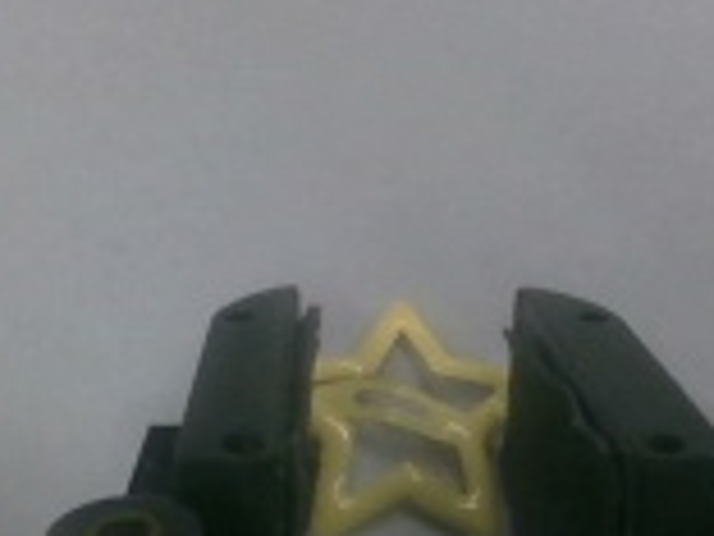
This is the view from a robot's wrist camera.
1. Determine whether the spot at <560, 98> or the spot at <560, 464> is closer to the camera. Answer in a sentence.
Depth-wise, of the spot at <560, 98> and the spot at <560, 464>, the nearer is the spot at <560, 464>.
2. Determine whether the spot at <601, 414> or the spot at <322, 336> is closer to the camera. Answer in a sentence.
Depth-wise, of the spot at <601, 414> and the spot at <322, 336>, the nearer is the spot at <601, 414>.
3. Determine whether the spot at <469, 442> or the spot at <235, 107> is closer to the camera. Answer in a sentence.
Depth-wise, of the spot at <469, 442> and the spot at <235, 107>, the nearer is the spot at <469, 442>.
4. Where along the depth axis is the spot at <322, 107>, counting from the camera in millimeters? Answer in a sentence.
From where the picture was taken, the spot at <322, 107> is about 138 mm away.
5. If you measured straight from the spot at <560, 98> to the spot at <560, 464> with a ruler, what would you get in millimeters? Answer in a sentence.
The segment joining the spot at <560, 98> and the spot at <560, 464> has a length of 73 mm.
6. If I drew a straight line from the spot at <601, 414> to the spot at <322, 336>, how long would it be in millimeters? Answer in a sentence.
Going straight from the spot at <601, 414> to the spot at <322, 336> covers 37 mm.
